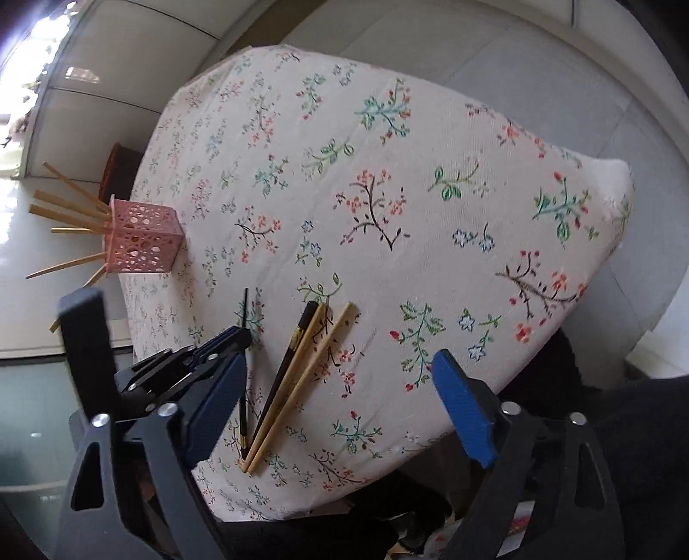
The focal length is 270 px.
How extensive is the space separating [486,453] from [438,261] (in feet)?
0.36

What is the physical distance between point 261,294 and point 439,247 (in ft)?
0.48

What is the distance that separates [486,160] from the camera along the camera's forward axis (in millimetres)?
125

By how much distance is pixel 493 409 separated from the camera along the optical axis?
6.8cm

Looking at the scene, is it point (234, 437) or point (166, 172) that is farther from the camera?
point (166, 172)

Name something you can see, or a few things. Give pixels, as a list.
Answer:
- pale tiled floor (538,55)

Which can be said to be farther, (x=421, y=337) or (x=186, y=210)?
(x=186, y=210)

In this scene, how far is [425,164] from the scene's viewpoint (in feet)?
0.47

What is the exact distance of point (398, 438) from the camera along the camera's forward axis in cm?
15.7

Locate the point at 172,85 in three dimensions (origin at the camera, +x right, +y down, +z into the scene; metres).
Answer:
(-0.705, -0.839, 0.705)

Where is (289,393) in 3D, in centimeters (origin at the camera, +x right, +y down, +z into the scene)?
(-4.1, 8.9, 20.3)

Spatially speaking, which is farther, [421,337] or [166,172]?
[166,172]

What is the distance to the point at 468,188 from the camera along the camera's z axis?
0.13 metres

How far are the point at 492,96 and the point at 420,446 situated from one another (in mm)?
517

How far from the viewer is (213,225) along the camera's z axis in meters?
0.26

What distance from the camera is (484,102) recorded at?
0.33 m

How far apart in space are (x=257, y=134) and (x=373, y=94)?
12.3 cm

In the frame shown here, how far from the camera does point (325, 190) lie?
7.18 inches
